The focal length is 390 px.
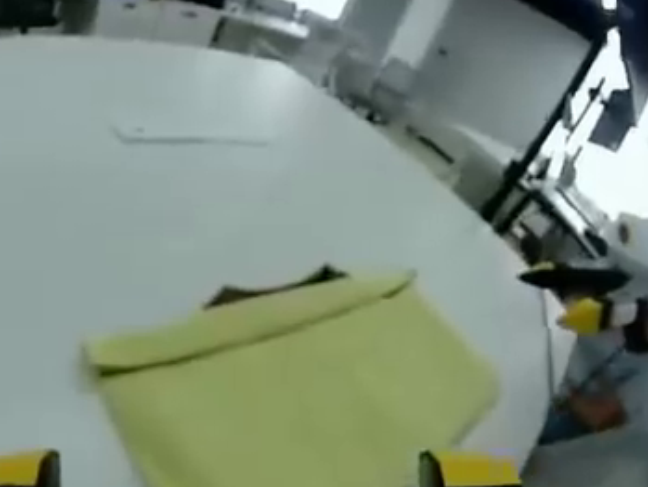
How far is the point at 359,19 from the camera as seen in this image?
13.771 ft

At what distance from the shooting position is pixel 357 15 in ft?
13.790

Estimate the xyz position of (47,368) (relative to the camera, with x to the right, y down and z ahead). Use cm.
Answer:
(-17.2, 7.7, 19.3)

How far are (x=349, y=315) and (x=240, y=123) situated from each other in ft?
1.381

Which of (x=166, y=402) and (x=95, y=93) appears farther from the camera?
(x=95, y=93)

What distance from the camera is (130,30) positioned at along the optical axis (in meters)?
1.893

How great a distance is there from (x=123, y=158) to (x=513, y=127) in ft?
16.580

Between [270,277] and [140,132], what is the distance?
0.943 feet

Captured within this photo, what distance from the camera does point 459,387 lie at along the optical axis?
0.375m

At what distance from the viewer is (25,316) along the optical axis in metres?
0.210

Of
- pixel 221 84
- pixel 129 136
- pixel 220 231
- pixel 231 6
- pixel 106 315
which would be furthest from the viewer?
pixel 231 6

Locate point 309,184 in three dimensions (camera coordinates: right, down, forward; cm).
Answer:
(-2.0, -8.5, 56.8)

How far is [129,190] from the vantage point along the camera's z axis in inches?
14.59

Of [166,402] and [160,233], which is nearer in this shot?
[166,402]

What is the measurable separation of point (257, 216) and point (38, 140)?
28.4 cm

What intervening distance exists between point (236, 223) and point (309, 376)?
7.43 inches

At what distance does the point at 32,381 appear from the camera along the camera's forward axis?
7.13 inches

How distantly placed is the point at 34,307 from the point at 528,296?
762 mm

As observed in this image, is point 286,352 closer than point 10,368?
No

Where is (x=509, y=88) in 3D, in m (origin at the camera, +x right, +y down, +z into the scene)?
(2.463, -1.996, 4.390)

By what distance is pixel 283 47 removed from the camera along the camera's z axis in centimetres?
301.4

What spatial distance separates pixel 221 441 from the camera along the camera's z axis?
217 mm

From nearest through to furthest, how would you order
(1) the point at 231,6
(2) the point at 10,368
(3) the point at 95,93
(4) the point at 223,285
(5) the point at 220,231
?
(2) the point at 10,368 < (4) the point at 223,285 < (5) the point at 220,231 < (3) the point at 95,93 < (1) the point at 231,6
